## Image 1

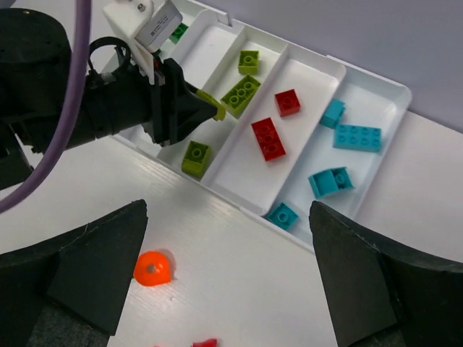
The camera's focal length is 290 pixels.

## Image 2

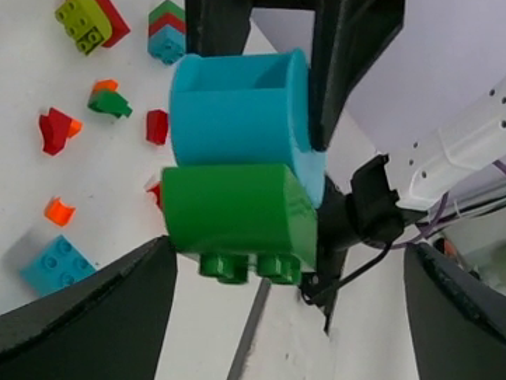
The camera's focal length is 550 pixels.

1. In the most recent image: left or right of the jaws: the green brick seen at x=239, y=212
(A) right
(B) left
(B)
